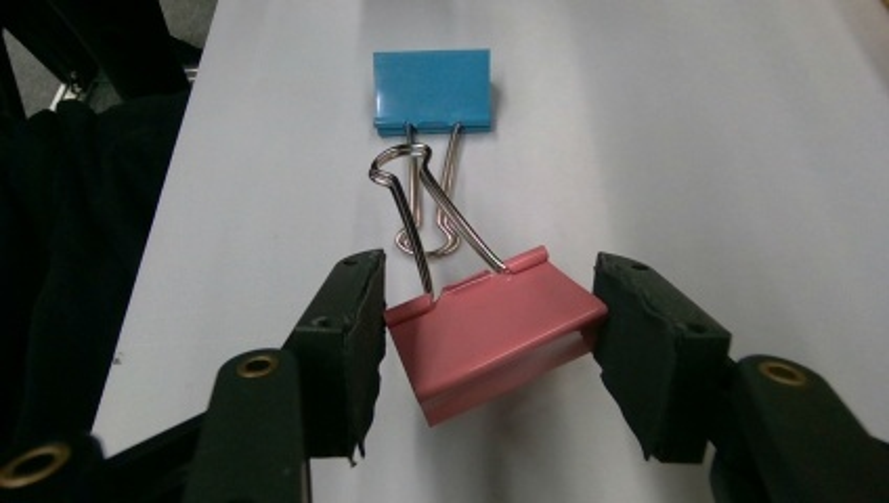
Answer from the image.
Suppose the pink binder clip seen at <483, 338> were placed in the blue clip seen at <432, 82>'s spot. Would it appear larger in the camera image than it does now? no
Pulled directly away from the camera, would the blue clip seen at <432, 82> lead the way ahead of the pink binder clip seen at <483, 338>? yes
